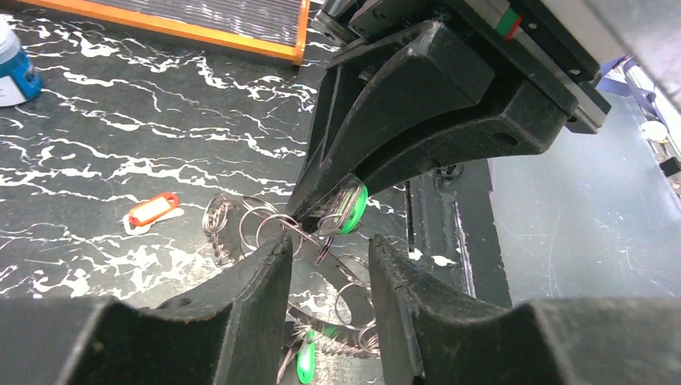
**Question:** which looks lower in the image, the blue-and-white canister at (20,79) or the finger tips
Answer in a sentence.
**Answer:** The finger tips are lower in the image.

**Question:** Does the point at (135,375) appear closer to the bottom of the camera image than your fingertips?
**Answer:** Yes.

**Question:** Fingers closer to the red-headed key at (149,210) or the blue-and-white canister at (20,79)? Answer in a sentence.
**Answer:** Looking at the blue-and-white canister at (20,79) and the red-headed key at (149,210), the one closer to the robot's fingers is the red-headed key.

